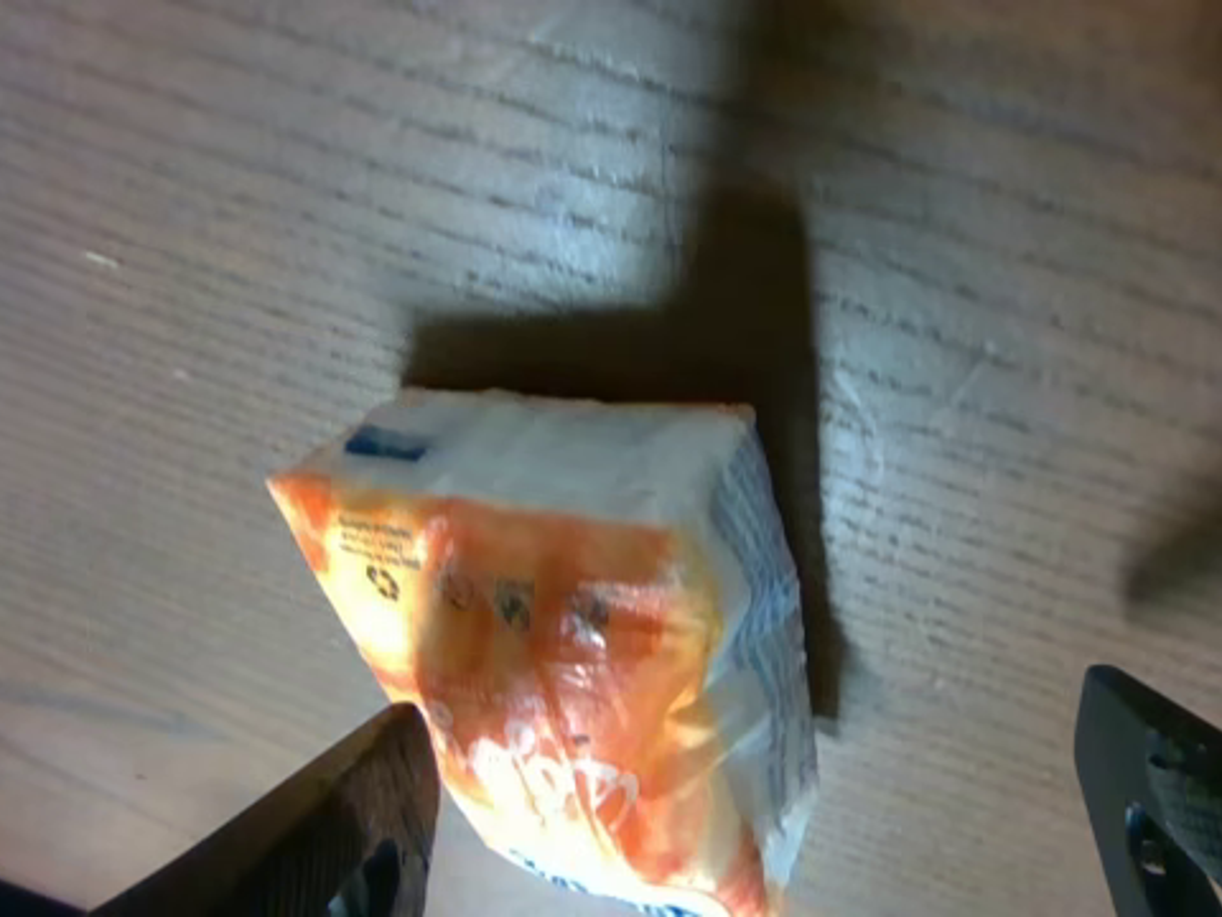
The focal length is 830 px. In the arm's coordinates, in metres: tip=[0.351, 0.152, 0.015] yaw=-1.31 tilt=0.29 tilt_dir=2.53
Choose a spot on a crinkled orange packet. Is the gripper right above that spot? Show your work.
Crinkled orange packet: pixel (538, 533)
Spot straight below the gripper: (730, 753)
Gap right in the picture ≈ -0.020 m
Gap up in the picture ≈ 0.029 m
Picture right, in the arm's axes = (cos(yaw), sin(yaw)) = (cos(-1.31), sin(-1.31)) = (0.258, -0.966)
Picture up, in the arm's axes = (-sin(yaw), cos(yaw)) = (0.966, 0.258)
Move = gap right · picture right + gap up · picture up = -0.020 · (0.258, -0.966) + 0.029 · (0.966, 0.258) = (0.023, 0.027) m
Goal = tip + move = (0.351, 0.152) + (0.023, 0.027) = (0.374, 0.179) m
Length of the move = √(0.023² + 0.027²) = 0.035 m
Lined up (within 0.02 m)? 0.035 ≥ 0.02, so no
